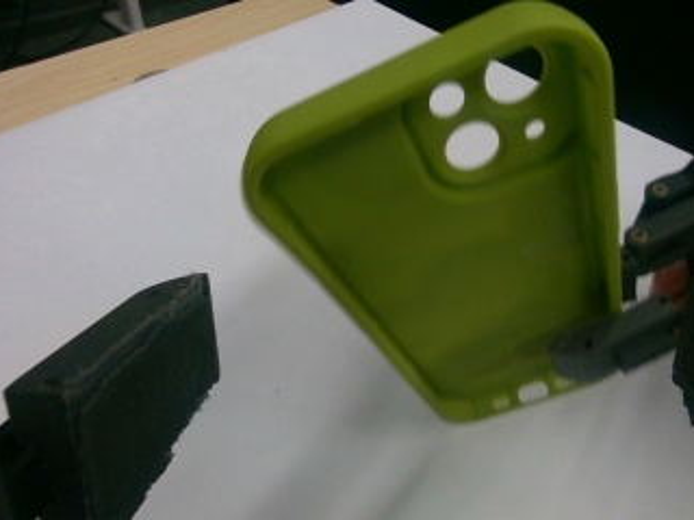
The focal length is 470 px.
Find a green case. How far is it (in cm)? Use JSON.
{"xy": [458, 248], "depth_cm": 13.1}
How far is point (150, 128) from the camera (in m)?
0.311
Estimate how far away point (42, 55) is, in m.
1.423
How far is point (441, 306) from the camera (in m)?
0.145
